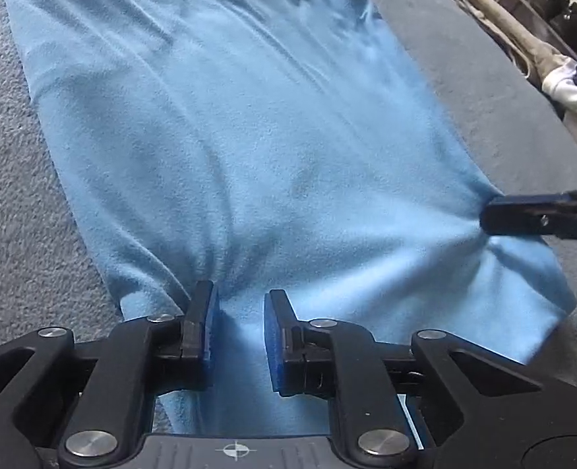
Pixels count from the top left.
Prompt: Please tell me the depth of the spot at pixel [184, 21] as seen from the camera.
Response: 8.9 inches

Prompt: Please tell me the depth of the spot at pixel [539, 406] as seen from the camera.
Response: 2.7 inches

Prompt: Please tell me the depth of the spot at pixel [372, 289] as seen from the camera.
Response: 7.6 inches

